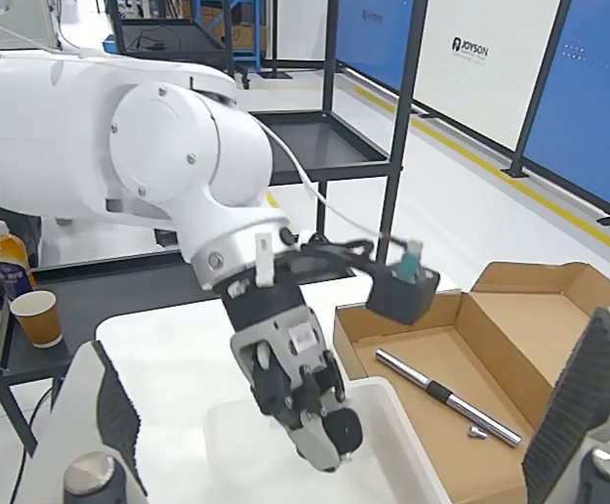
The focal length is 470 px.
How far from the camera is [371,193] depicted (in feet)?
7.356

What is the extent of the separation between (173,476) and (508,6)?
268.5 centimetres

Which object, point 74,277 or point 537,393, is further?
point 74,277

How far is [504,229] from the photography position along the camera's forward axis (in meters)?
1.988

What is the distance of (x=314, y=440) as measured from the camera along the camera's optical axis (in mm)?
322

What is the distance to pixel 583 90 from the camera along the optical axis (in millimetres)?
2068

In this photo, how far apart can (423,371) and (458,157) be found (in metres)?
2.276

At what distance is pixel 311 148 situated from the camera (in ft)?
2.881

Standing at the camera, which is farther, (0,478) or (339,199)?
(339,199)

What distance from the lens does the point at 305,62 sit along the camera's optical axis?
379.6cm

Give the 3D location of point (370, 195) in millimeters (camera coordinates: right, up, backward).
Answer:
(306, 244, -2224)

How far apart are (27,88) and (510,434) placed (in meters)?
0.549

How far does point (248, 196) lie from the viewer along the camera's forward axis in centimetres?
33.9

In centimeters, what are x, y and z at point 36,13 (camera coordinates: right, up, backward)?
(-171.9, 152.0, -331.4)

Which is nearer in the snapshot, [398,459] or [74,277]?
[398,459]

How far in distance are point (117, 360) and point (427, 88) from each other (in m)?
2.915

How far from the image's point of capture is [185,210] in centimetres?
32.1

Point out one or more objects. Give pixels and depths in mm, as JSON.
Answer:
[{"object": "bottle", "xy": [6, 257], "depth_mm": 874}, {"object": "paper cup", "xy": [36, 316], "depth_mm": 834}]
